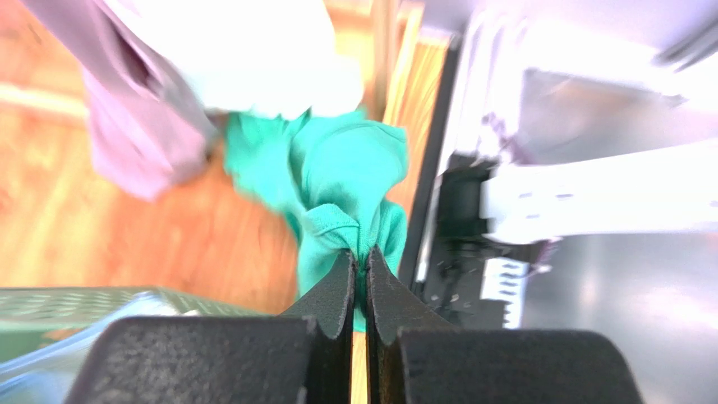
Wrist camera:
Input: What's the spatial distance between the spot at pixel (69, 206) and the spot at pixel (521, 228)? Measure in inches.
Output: About 22.5 inches
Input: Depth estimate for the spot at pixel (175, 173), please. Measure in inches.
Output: About 17.8 inches
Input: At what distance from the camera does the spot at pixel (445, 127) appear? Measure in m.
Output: About 0.510 metres
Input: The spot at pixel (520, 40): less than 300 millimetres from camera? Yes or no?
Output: No
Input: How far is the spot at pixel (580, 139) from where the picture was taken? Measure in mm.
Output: About 496 millimetres
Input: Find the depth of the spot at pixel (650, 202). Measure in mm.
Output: About 221 millimetres
